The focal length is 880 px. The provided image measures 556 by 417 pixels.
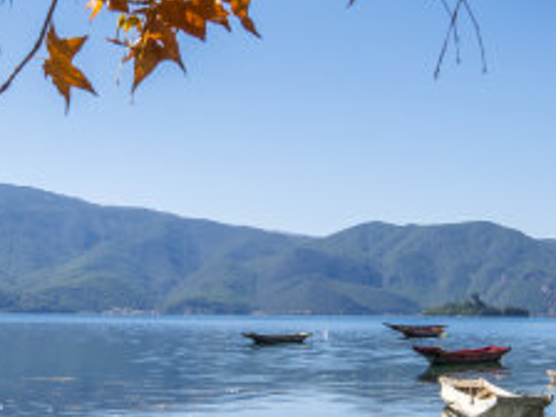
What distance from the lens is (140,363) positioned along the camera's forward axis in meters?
66.8

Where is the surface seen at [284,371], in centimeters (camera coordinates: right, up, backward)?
(36, -1093, -5887)

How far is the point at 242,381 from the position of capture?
51969 mm

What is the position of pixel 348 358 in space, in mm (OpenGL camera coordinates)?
(5832, -12560, -73449)

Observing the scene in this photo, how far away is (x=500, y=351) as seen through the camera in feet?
190

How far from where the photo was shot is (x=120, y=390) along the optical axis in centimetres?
4545

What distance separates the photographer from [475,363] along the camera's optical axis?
62746mm

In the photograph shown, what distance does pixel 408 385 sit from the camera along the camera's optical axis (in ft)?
158

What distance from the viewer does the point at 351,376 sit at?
55108mm

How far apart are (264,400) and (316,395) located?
344cm

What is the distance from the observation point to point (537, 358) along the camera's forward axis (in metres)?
76.0

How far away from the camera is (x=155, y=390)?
4570 cm

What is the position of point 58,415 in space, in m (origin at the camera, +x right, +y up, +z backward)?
(-8.80, -8.28, -34.69)

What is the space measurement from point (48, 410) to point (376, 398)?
1525 centimetres

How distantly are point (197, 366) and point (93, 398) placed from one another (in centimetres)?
2383
